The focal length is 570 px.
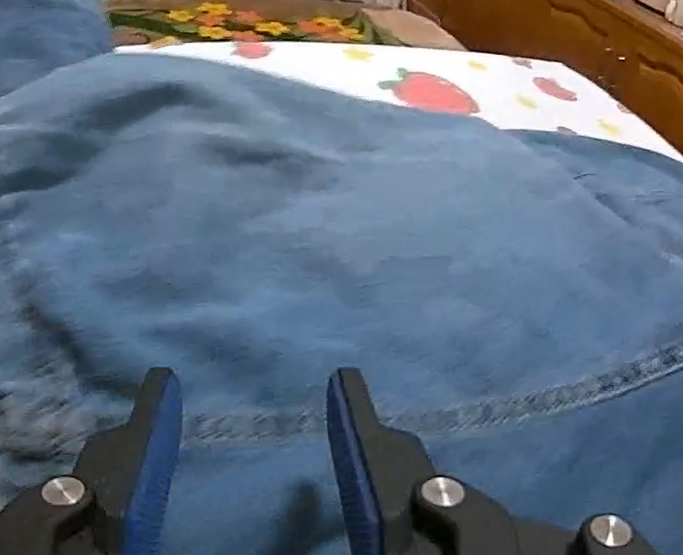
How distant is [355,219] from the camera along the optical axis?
237 mm

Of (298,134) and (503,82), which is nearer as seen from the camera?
(298,134)

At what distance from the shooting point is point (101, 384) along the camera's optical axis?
5.68 inches

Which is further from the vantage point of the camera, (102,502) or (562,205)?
(562,205)

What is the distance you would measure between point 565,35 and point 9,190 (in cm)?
183.2

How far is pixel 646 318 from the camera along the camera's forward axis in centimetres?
23.9

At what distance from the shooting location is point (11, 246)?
0.500ft

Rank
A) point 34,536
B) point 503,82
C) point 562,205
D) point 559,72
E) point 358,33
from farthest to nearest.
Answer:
1. point 358,33
2. point 559,72
3. point 503,82
4. point 562,205
5. point 34,536

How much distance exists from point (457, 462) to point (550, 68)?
55.0 cm

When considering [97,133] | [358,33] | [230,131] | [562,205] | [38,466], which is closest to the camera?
[38,466]

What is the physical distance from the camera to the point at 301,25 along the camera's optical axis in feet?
4.388

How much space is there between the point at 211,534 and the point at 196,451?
0.081 feet

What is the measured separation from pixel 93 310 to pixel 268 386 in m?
0.057

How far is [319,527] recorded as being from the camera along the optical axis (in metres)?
0.137

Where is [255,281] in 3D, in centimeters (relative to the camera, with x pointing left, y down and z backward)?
(3.0, 0.1, -19.5)

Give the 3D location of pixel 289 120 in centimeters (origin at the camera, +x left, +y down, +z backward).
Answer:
(2.2, -6.9, -24.3)

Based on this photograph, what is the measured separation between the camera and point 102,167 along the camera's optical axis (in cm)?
18.1

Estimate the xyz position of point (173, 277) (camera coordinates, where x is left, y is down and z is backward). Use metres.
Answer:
(0.054, 0.000, -0.178)

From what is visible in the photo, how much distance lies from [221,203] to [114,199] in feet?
0.133

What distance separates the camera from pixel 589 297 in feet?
0.797

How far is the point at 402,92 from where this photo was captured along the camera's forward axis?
438mm

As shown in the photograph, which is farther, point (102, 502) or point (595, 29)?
point (595, 29)

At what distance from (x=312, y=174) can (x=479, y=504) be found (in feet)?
0.601
